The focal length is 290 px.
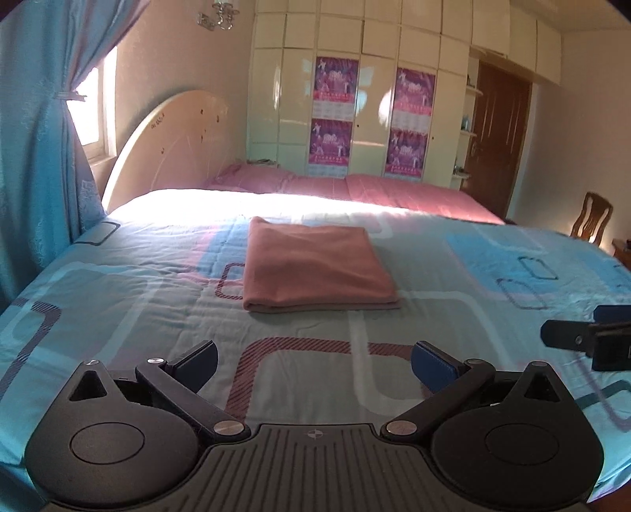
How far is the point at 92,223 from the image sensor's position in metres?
0.59

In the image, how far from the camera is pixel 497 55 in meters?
2.10

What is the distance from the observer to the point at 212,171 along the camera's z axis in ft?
5.83

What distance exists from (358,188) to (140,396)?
6.417ft

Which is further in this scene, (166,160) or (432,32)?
(432,32)

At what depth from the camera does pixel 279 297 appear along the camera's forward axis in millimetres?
439

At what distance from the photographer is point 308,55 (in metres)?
2.25

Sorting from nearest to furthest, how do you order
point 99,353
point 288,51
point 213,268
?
point 99,353 < point 213,268 < point 288,51

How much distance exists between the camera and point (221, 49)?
1.55 meters

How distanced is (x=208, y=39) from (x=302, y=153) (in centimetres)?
155.0

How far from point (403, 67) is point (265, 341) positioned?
9.666 ft

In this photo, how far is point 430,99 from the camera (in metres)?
2.41

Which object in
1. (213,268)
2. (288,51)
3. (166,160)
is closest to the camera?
(213,268)

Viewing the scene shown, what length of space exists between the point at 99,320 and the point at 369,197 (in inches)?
63.75

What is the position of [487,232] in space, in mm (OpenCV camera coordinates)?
(505, -112, 765)

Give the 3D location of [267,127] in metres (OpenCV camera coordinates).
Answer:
(-0.494, -1.412, 2.626)

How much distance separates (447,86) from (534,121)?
5.218 feet

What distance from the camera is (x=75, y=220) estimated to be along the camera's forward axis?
0.53 meters

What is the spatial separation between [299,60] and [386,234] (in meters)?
2.53

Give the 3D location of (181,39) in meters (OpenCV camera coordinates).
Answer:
(-0.726, -1.228, 1.057)

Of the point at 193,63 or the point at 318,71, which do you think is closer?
the point at 193,63

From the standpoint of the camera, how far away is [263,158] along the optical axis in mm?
2774

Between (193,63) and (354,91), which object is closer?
(193,63)
